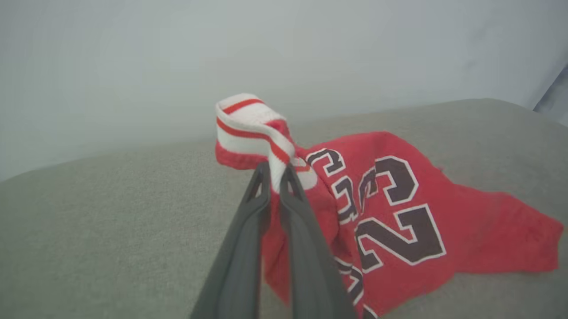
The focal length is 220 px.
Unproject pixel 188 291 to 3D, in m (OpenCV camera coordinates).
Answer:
(-0.081, 0.120, 0.184)

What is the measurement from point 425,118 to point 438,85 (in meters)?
0.336

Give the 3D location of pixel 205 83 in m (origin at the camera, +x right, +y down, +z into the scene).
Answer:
(-0.172, -0.156, 0.481)

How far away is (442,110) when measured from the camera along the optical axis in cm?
44.2

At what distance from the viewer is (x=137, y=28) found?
15.46 inches

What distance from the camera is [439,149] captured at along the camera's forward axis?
0.329 m

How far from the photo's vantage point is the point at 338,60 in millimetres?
521

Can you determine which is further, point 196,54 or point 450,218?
point 196,54

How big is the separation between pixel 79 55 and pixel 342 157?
525 mm

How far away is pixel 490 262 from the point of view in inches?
7.71

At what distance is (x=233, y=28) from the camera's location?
0.429 m

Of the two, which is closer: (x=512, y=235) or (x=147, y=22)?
(x=512, y=235)

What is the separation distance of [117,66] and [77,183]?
0.254 m

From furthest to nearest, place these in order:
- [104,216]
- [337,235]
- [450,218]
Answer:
[104,216], [450,218], [337,235]

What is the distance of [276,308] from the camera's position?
0.174 m

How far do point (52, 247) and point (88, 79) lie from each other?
0.356 m

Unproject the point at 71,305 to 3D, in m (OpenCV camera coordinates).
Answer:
(-0.183, 0.132, 0.175)

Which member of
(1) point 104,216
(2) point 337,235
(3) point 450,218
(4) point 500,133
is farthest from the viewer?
(4) point 500,133

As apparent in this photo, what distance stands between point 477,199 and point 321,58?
1.365 feet

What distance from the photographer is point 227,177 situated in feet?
0.951

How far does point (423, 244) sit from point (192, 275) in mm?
205

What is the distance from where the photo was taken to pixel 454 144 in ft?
1.111

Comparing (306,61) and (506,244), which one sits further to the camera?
(306,61)
